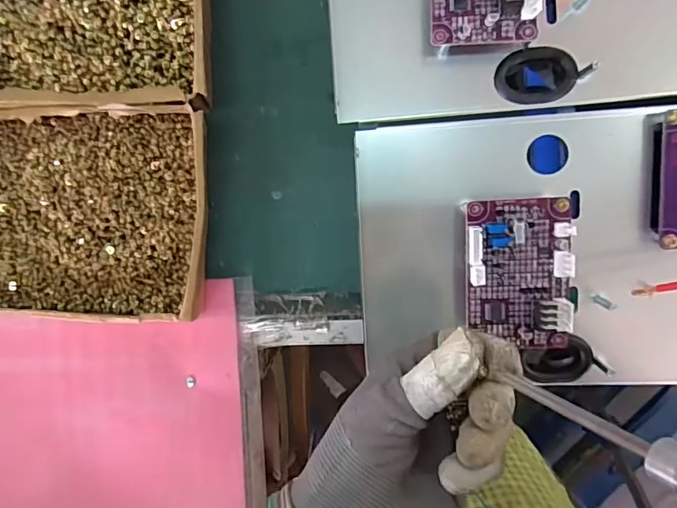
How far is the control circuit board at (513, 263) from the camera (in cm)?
28.3
